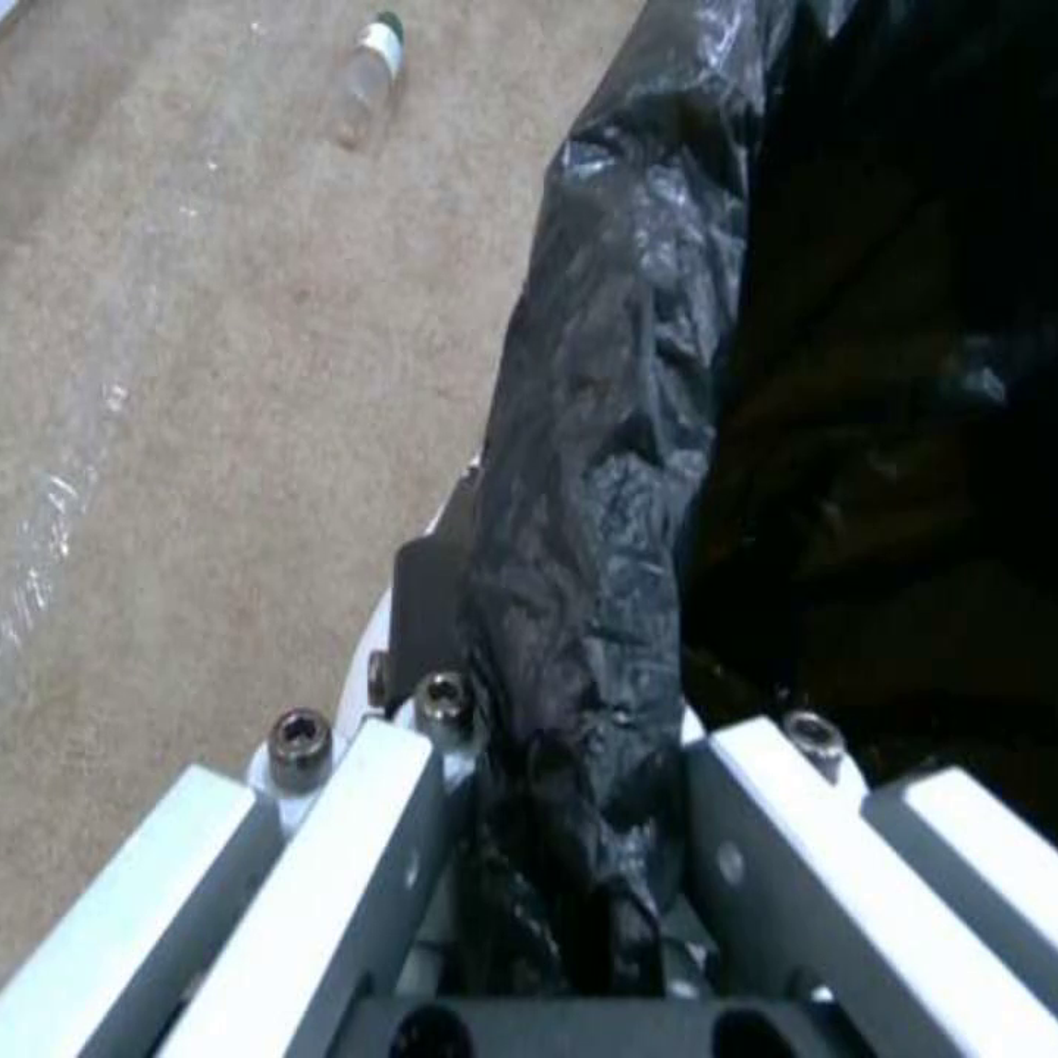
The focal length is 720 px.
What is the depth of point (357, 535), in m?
0.576
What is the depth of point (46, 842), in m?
0.431
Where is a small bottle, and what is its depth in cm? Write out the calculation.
Location: (362, 105)
Opposite edges: (343, 72), (393, 87)
Span in pixels = sqrt((393 - 343)^2 + (87 - 72)^2) = 52 px
Real span: about 6.3 cm
Distance = focal length * real span / span in pixels = 720 * 6.3 / 52 = 87.2 cm
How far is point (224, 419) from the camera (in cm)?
59.7
